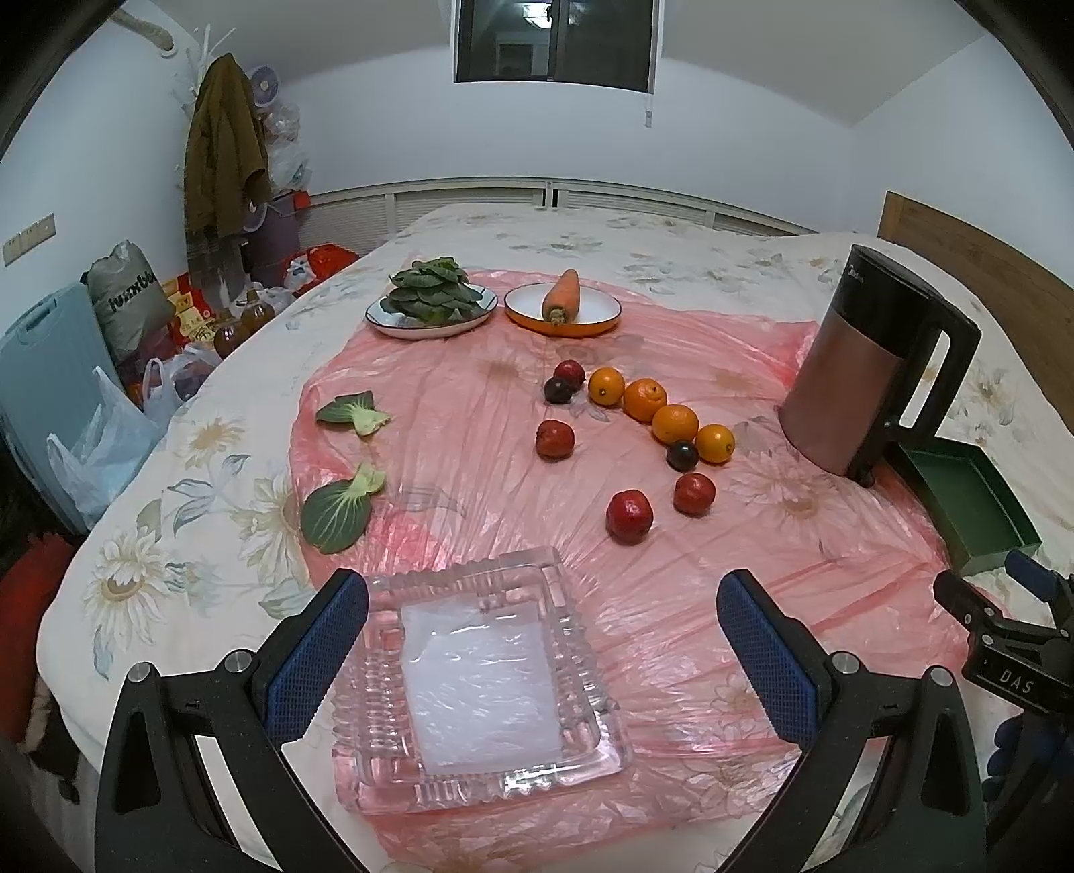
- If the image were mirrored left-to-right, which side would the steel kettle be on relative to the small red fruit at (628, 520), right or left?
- Left.
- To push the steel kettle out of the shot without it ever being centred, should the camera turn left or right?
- Left.
